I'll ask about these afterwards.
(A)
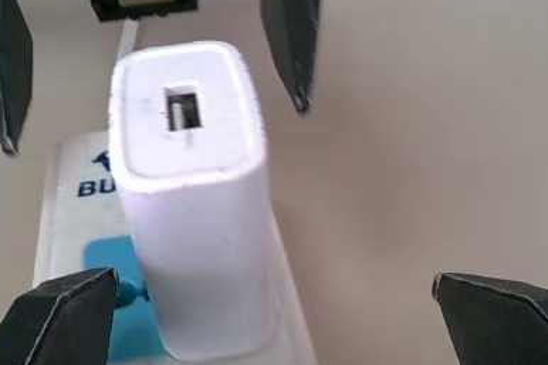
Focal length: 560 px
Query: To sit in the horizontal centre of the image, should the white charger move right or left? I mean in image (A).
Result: right
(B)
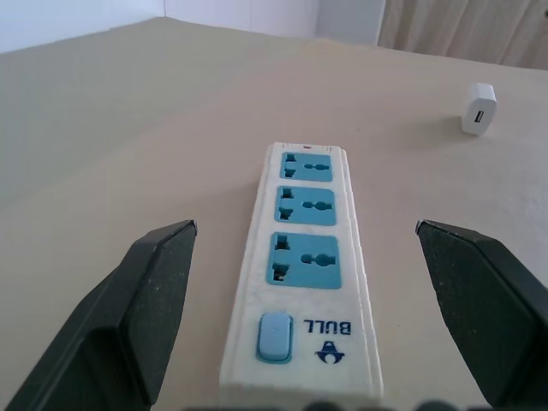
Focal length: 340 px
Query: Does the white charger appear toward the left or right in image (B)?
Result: right
